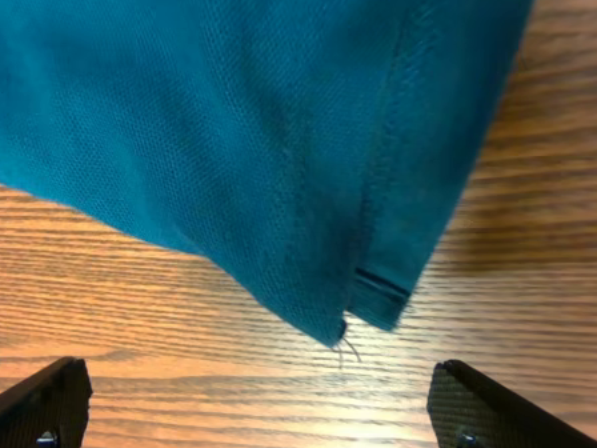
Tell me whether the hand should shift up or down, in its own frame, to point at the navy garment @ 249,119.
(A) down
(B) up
(B)
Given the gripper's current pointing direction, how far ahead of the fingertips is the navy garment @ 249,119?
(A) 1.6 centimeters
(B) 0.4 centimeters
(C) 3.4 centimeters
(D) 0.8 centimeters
(C)
